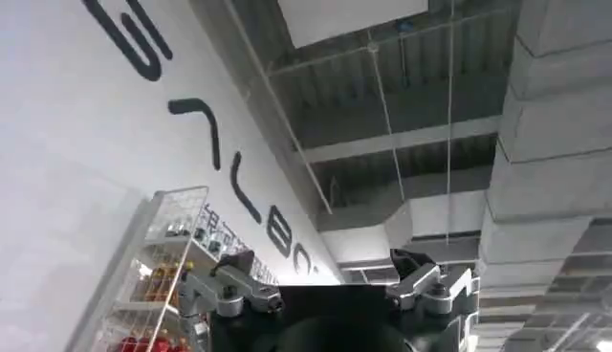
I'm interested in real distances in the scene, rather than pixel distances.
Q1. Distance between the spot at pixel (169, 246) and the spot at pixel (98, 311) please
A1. 26.1 cm

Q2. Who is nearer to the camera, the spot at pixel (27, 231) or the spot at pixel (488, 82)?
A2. The spot at pixel (27, 231)

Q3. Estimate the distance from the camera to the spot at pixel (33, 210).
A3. 77.0 cm

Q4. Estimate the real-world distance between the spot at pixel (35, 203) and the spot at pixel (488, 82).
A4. 249.4 cm

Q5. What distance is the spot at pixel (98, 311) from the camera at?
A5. 87.6 cm

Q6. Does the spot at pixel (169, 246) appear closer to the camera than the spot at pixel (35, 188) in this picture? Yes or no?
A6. No

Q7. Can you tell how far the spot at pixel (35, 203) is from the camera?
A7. 77.7 cm

